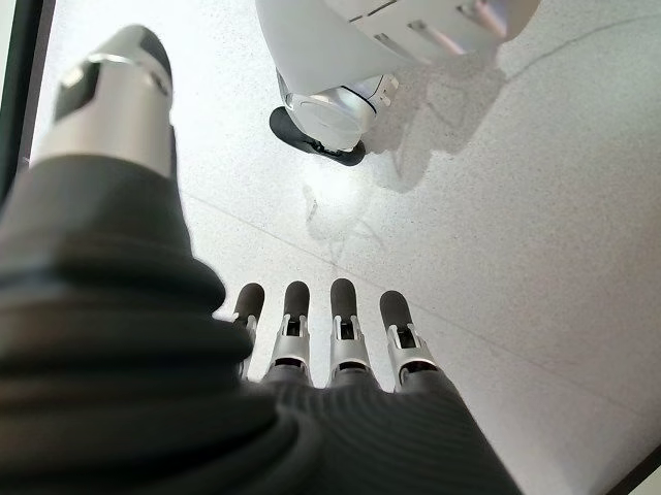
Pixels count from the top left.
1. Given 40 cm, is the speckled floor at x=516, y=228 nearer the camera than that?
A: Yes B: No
B
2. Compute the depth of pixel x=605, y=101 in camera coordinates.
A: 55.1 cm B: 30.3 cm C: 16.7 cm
A
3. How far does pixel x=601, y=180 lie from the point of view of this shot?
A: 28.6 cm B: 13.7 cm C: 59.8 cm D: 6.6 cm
C
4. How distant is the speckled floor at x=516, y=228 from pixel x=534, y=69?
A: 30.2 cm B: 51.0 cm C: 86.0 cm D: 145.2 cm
A
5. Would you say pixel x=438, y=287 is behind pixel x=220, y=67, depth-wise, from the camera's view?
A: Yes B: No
A
